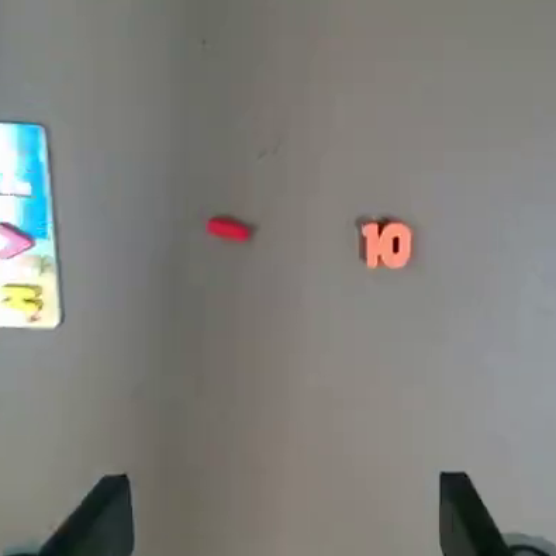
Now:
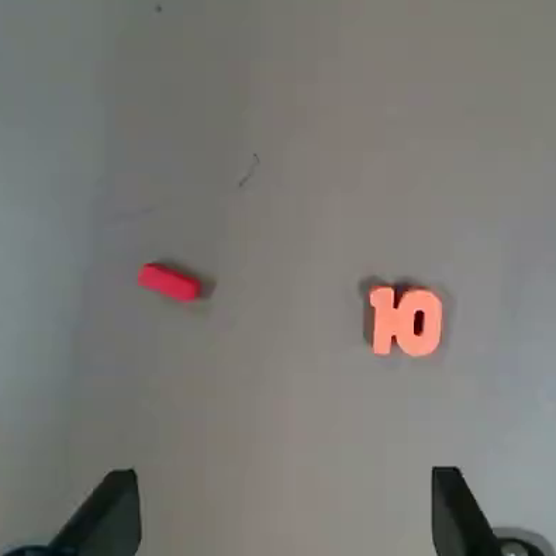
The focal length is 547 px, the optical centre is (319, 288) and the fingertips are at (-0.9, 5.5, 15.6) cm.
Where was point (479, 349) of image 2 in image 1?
[438, 260]
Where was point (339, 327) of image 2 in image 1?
[341, 252]
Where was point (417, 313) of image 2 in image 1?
[394, 238]
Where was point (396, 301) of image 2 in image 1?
[379, 232]
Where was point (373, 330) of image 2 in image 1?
[366, 252]
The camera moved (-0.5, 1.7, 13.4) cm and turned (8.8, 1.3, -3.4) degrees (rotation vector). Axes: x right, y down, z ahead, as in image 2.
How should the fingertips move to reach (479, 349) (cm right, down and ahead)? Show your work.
Same point in image 1: (438, 260)
Lens distortion: small
Corrected for the turn = (438, 260) rotated by (-8.8, -1.3, 3.4) degrees = (425, 351)
Shift in x = 425 − 479 = -54 px
Pixels from centre = 425 − 319 = 106 px
Depth = (focal length × move right − pixels from centre × move ahead) ÷ shift = (547 × (-0.5) − 106 × 13.4) ÷ (-54) = (-273.5 − 1420.4) ÷ (-54) = -1693.9 ÷ (-54) = 31.4 cm
Right of the camera = (x − centre x) × depth ÷ focal length = (479 − 319) × 31.4 ÷ 547 = 9.2 cm
Down from the camera = (y − centre y) × depth ÷ focal length = (349 − 288) × 31.4 ÷ 547 = 3.5 cm
From the fingertips = (right, down, depth) − fingertips = (9.2, 3.5, 31.4) − (-0.9, 5.5, 15.6) = (10.1, -2.0, 15.8) cm
Is that point where the fingertips would close? no
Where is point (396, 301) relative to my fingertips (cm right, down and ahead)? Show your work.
Same point in image 1: (379, 232)
Lens distortion: small
Corrected for the turn = (379, 232) rotated by (-8.8, -1.3, 3.4) degrees = (367, 319)
Shift in x = 367 − 396 = -29 px
Pixels from centre = 367 − 319 = 48 px
Depth = (focal length × move right − pixels from centre × move ahead) ÷ shift = (547 × (-0.5) − 48 × 13.4) ÷ (-29) = (-273.5 − 643.2) ÷ (-29) = -916.7 ÷ (-29) = 31.6 cm
Right of the camera = (x − centre x) × depth ÷ focal length = (396 − 319) × 31.6 ÷ 547 = 4.4 cm
Down from the camera = (y − centre y) × depth ÷ focal length = (301 − 288) × 31.6 ÷ 547 = 0.8 cm
From the fingertips = (right, down, depth) − fingertips = (4.4, 0.8, 31.6) − (-0.9, 5.5, 15.6) = (5.3, -4.7, 16.0) cm
Is that point where the fingertips would close? no
